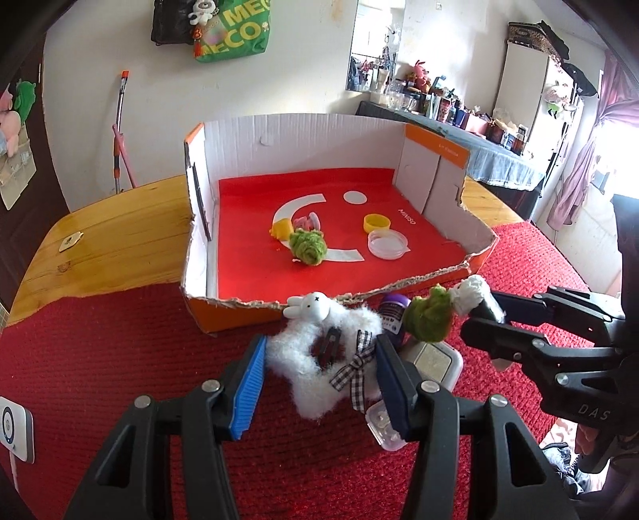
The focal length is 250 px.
(1) Distance of the point at column 424, row 173 from camera < 0.7 metres? Reply YES or NO.
Solution: YES
(2) What's the depth to the point at column 206, row 179 (m)? Leave out the unit.
Solution: 0.246
(3) How far off is the point at column 222, row 181 from whoever took this picture (m)? Leave out the unit.
Solution: 0.277
